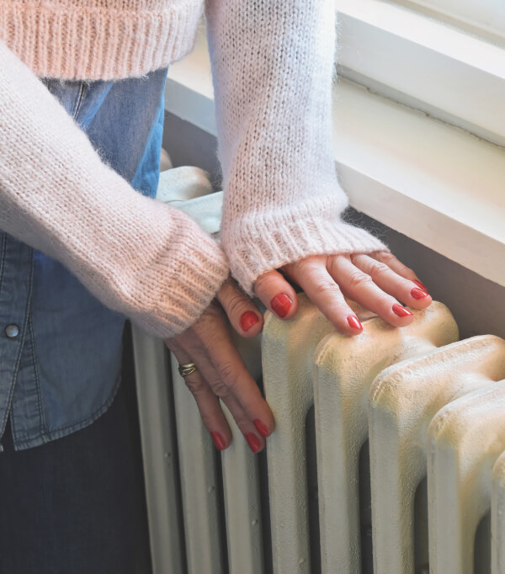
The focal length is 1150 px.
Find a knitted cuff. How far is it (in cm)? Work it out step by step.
Pixel: (289, 245)
Opposite edges: (227, 255), (379, 240)
Apparent size = sqrt((379 - 227)**2 + (255 - 240)**2) = 153 px
Real size ~ 10.5 cm
Distance = focal length * real size / apparent size = 1150 * 10.5 / 153 = 78.9 cm
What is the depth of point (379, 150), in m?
0.906
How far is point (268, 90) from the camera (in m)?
0.820
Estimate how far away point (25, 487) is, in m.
0.955
